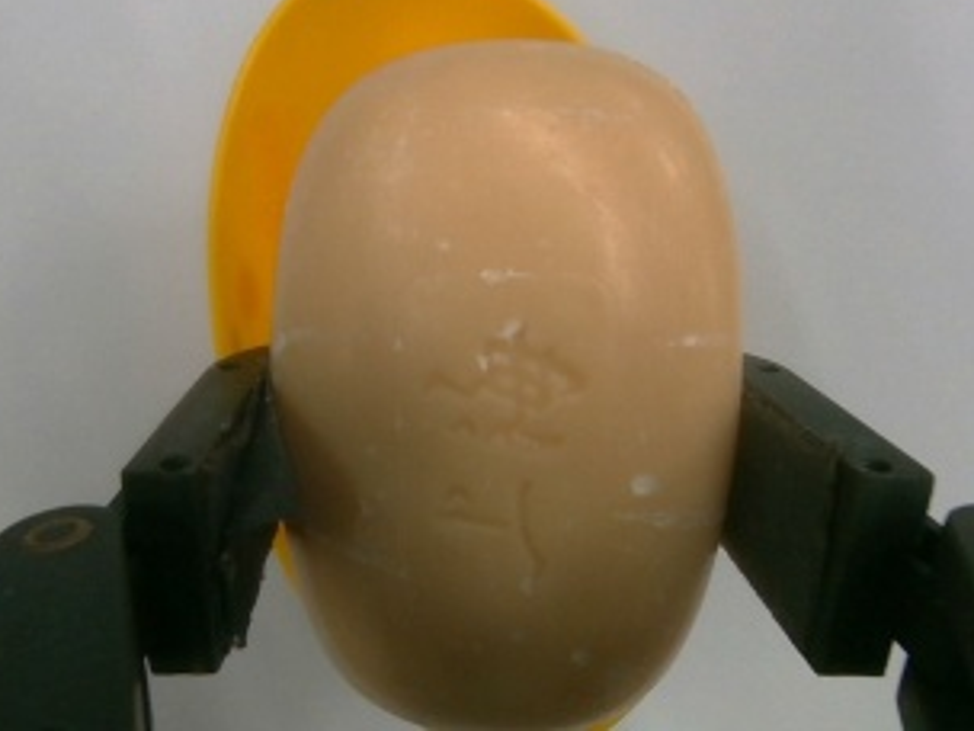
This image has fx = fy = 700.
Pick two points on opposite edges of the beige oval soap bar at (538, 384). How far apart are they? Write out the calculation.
Physical size: about 5.6 cm
Opposite edges: (277, 384), (738, 384)
Size in the image = 738 - 277 = 461 px
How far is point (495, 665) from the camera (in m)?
0.082
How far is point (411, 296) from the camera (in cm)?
7.6
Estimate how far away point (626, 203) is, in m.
0.076
